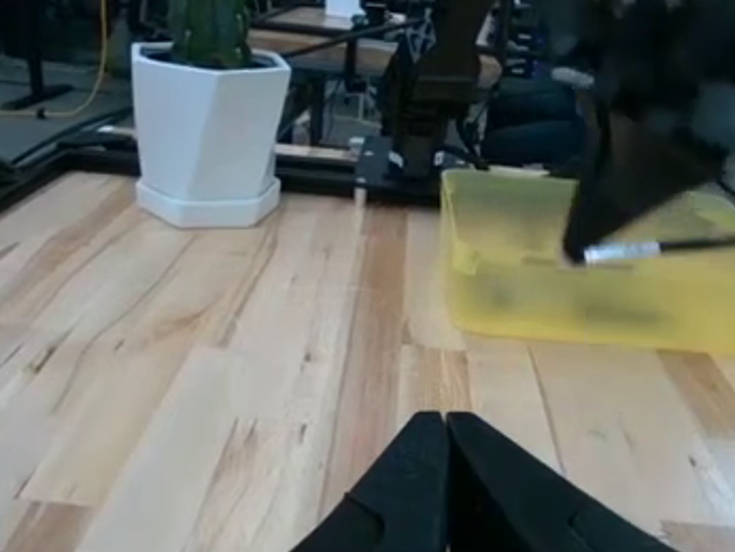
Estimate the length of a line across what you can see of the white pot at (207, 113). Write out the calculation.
True size ≈ 13.3 cm
Edge pixels: (211, 71), (211, 226)
Apparent size = 226 - 71 = 155 px
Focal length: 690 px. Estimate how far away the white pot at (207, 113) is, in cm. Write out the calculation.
Depth = focal length * true size / apparent size = 690 * 13.3 / 155 = 59.2 cm
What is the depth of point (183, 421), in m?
0.372
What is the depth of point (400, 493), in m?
0.075
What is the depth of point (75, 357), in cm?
41.4
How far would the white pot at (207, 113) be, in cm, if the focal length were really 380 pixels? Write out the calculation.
Depth = focal length * true size / apparent size = 380 * 13.3 / 155 = 32.6 cm
